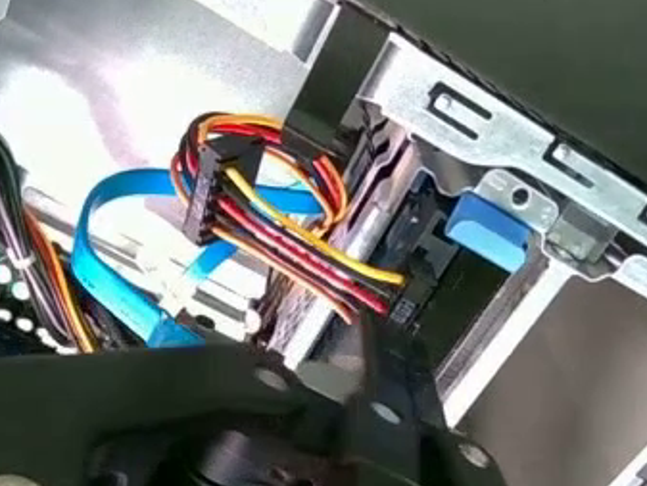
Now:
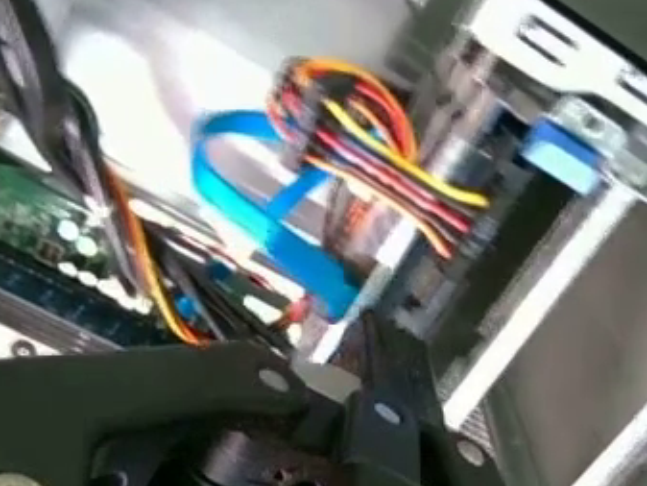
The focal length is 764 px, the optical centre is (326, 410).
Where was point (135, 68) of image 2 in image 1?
[69, 102]
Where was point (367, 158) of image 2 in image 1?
[273, 233]
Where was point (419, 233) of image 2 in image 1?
[334, 315]
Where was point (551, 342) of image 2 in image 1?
[514, 392]
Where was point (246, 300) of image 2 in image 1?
hidden
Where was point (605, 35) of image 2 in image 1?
[523, 106]
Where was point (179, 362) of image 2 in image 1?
on the gripper
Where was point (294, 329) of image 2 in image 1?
hidden
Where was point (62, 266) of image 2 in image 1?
out of view
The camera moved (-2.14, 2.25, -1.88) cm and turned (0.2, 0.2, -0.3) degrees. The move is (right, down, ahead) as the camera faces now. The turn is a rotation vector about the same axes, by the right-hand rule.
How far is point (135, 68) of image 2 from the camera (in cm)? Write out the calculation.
In image 1: (69, 102)
Lens distortion: small
Corrected for the turn = (69, 102) rotated by (-0.2, -0.2, 0.3) degrees = (68, 103)
Shift in x = 68 − 135 = -67 px
Pixels from centre = 68 − 326 = -258 px
Depth = (focal length × move right − pixels from centre × move ahead) ÷ shift = (764 × (-2.14) − (-258) × (-1.88)) ÷ (-67) = (-1634.96 − 485.04) ÷ (-67) = -2120 ÷ (-67) = 31.6 cm
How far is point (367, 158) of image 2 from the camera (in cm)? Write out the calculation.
In image 1: (273, 233)
Lens distortion: small
Corrected for the turn = (273, 233) rotated by (-0.2, -0.2, 0.3) degrees = (271, 235)
Shift in x = 271 − 367 = -96 px
Pixels from centre = 271 − 326 = -55 px
Depth = (focal length × move right − pixels from centre × move ahead) ÷ shift = (764 × (-2.14) − (-55) × (-1.88)) ÷ (-96) = (-1634.96 − 103.4) ÷ (-96) = -1738.36 ÷ (-96) = 18.1 cm
